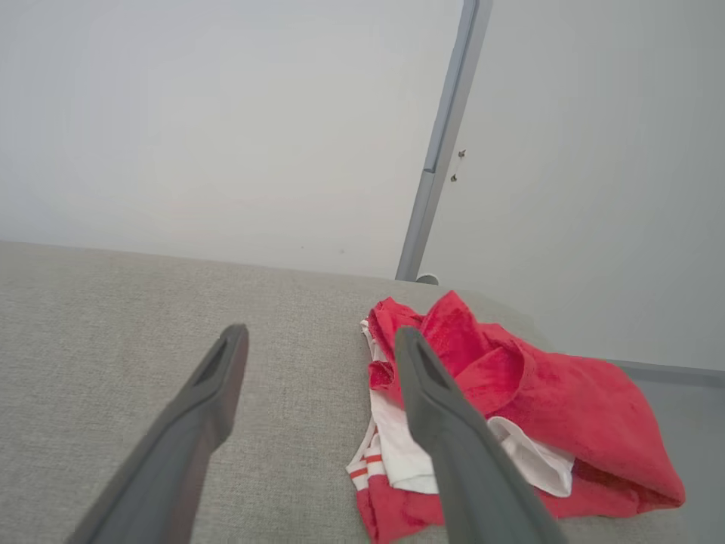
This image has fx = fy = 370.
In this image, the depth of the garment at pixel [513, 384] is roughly 22.9 centimetres.
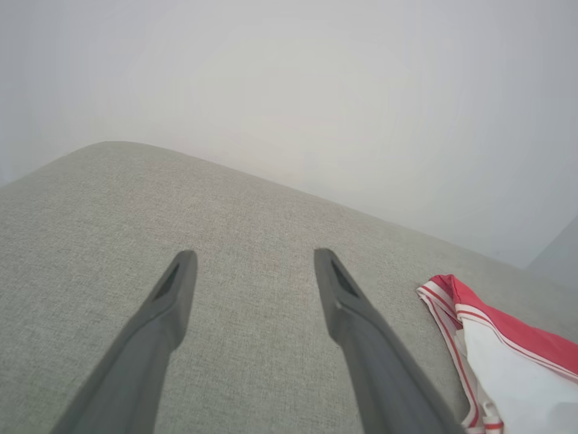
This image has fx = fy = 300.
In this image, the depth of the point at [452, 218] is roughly 67.6 centimetres.
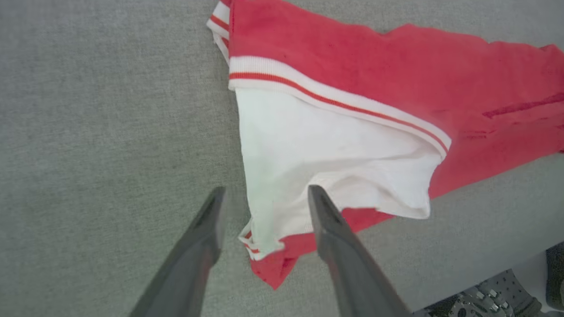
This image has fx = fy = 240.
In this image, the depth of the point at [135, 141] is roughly 13.6 centimetres.
